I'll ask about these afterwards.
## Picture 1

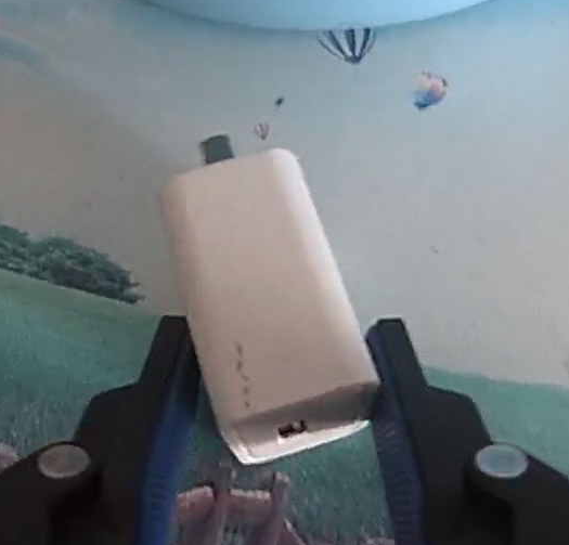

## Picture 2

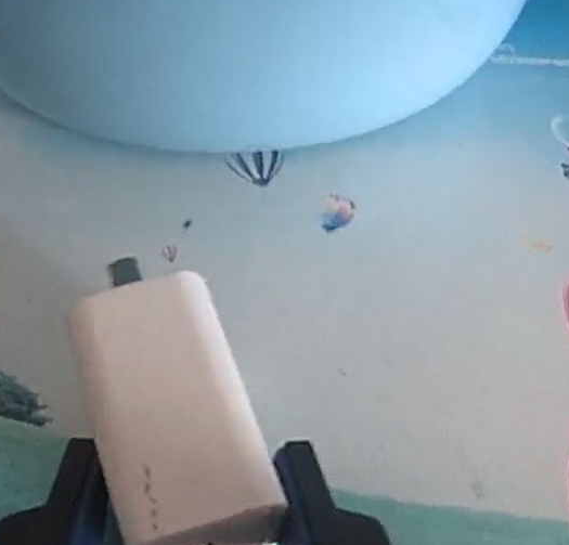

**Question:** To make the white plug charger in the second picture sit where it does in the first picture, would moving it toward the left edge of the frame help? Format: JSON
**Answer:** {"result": "no"}

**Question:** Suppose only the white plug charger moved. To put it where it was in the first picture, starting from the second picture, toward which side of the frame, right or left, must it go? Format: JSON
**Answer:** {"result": "right"}

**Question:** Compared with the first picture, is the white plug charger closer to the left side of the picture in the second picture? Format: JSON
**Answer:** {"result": "yes"}

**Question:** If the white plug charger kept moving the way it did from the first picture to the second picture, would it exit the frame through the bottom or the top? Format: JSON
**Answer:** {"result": "the bottom"}

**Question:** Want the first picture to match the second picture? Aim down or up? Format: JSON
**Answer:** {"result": "up"}

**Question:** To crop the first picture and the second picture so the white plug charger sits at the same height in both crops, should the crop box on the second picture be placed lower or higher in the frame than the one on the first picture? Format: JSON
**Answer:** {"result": "lower"}

